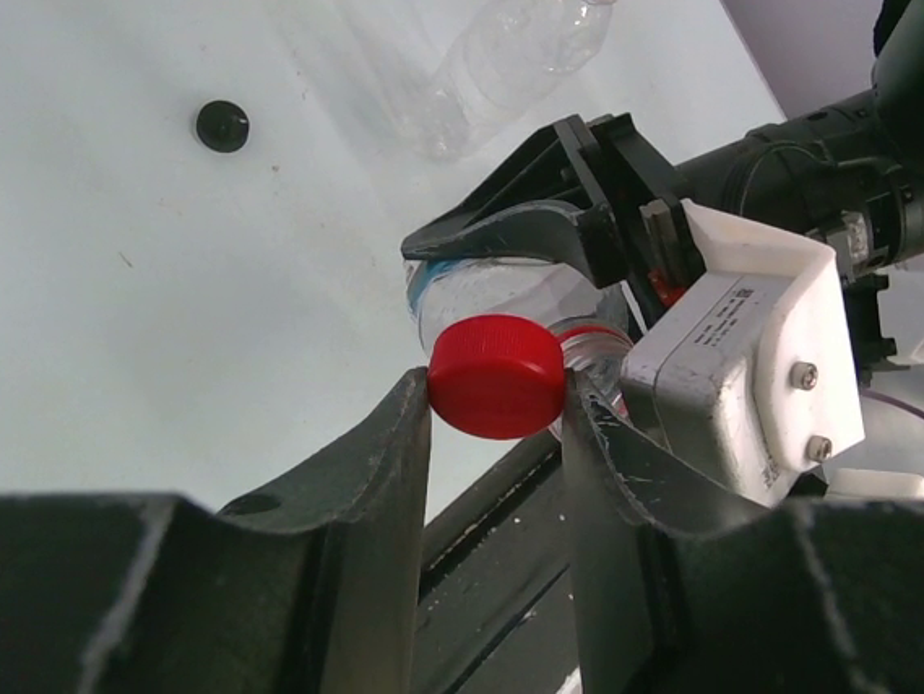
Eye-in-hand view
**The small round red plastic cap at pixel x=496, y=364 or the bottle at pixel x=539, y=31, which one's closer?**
The small round red plastic cap is nearer.

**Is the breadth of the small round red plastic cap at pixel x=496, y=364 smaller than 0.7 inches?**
nope

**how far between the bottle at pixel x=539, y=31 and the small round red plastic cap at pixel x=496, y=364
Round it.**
Close to 0.26 metres.

